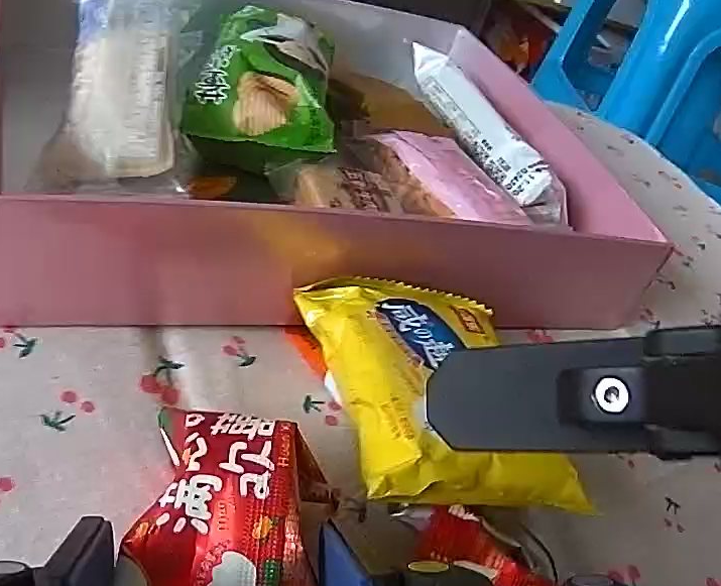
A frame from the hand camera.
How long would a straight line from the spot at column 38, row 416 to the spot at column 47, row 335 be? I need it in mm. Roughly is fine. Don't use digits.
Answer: thirty millimetres
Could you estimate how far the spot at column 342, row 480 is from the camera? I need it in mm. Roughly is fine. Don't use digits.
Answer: one hundred ninety-eight millimetres
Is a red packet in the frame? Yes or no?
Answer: yes
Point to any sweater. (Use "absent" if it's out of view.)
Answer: absent
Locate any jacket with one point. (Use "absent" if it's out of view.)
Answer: absent
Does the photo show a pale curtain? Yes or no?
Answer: no
